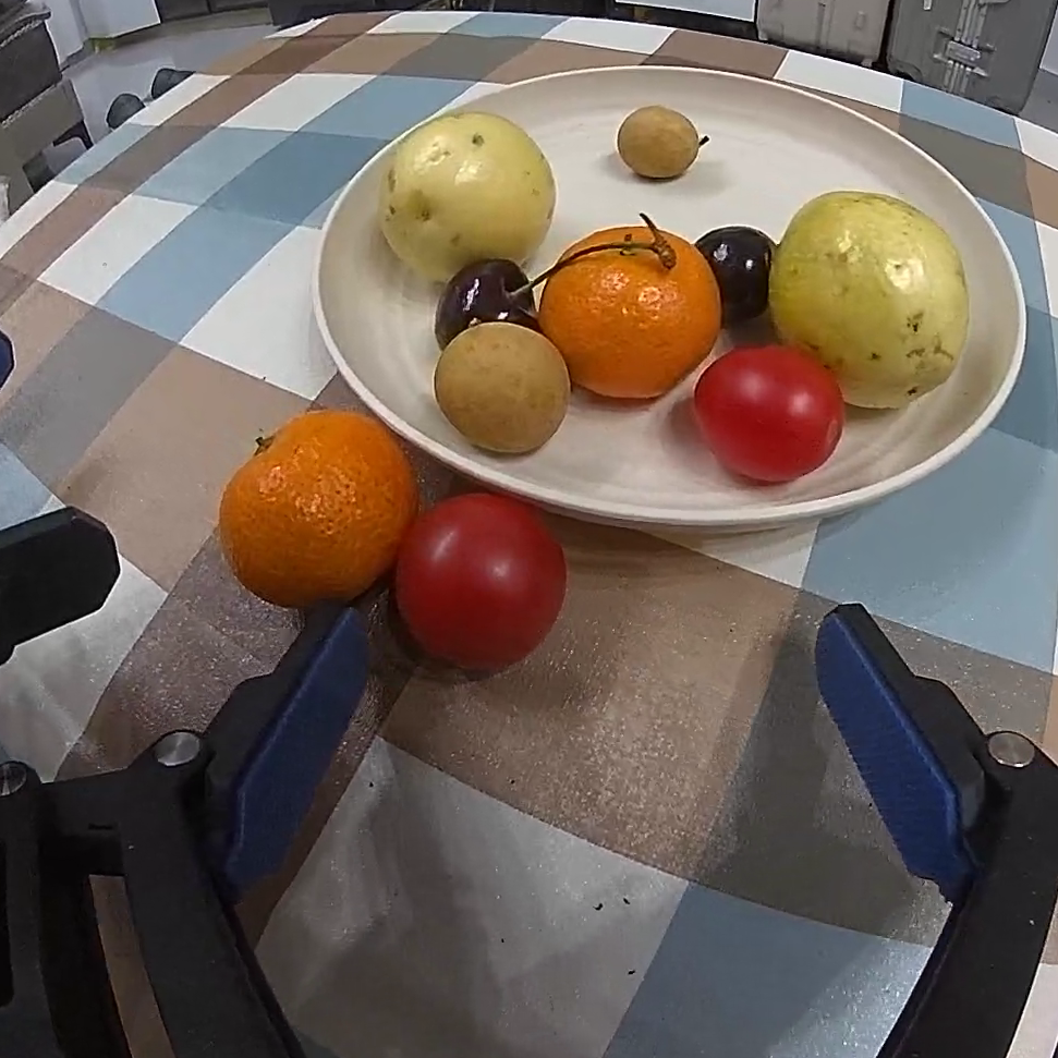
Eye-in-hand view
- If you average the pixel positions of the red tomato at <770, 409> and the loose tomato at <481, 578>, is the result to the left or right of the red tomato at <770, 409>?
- Left.
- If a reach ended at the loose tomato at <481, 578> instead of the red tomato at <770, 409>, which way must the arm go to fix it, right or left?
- Right.
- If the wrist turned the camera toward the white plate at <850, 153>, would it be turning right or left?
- Right.
